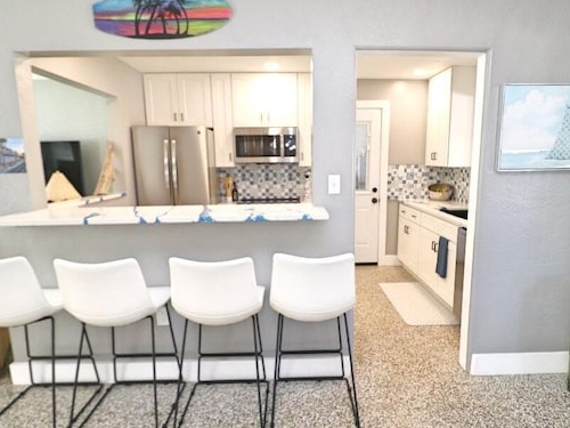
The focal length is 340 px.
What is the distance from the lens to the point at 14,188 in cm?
218

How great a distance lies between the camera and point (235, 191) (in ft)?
14.4

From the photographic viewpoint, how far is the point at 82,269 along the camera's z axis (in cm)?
174

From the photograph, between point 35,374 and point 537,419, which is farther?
point 35,374

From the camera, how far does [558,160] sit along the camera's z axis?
203cm

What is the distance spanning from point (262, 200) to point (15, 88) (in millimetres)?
2706

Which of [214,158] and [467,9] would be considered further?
[214,158]

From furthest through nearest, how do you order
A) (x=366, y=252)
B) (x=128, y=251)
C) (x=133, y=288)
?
(x=366, y=252) → (x=128, y=251) → (x=133, y=288)

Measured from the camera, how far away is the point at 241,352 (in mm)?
2276

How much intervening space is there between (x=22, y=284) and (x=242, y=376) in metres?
1.37

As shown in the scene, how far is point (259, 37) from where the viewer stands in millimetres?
2013

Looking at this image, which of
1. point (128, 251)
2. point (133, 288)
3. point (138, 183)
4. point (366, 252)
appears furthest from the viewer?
point (366, 252)

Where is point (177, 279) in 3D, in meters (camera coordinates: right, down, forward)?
(-0.55, 0.34, 1.77)

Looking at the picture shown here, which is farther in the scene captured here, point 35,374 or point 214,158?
point 214,158

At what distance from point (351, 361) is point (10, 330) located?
2.20 meters

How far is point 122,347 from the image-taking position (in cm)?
232

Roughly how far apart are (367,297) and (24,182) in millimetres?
3037

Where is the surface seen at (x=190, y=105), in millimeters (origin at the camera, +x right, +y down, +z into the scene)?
(-1074, -1246, 4010)

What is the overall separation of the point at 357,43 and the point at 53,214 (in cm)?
208

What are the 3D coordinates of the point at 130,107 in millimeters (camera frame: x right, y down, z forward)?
(-1607, -1106, 3681)

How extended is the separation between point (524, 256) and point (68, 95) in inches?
182

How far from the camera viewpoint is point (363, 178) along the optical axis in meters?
4.46

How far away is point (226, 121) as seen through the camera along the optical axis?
160 inches
